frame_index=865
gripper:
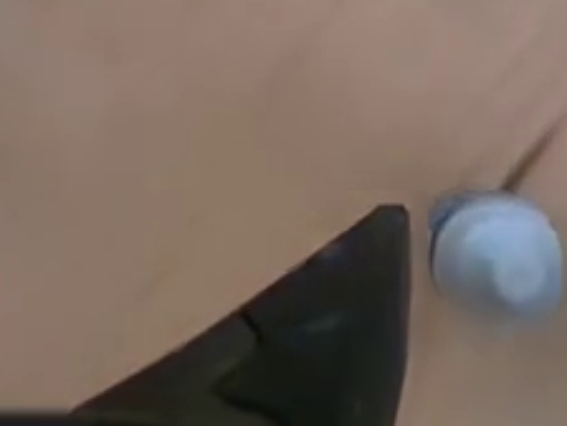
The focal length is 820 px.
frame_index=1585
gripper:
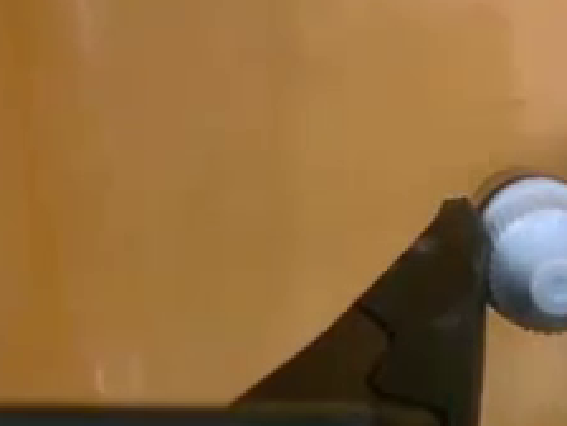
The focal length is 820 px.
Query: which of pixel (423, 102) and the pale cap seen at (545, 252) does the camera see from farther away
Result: My answer is pixel (423, 102).
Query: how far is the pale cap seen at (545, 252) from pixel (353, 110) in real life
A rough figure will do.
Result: About 6 centimetres.
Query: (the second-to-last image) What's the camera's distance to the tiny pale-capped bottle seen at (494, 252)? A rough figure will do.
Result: Depth: 12 centimetres.
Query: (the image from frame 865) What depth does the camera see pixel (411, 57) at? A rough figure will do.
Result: 14 centimetres.
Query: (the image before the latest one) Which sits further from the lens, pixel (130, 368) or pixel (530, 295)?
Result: Pixel (130, 368), I'd say.
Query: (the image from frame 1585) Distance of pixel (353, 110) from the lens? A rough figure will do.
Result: 14 centimetres.
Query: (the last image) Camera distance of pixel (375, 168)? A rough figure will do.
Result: It's roughly 14 centimetres from the lens.
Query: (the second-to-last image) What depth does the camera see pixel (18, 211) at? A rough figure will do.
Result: 15 centimetres from the camera.
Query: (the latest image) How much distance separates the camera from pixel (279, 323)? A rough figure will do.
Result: It's about 14 centimetres away.
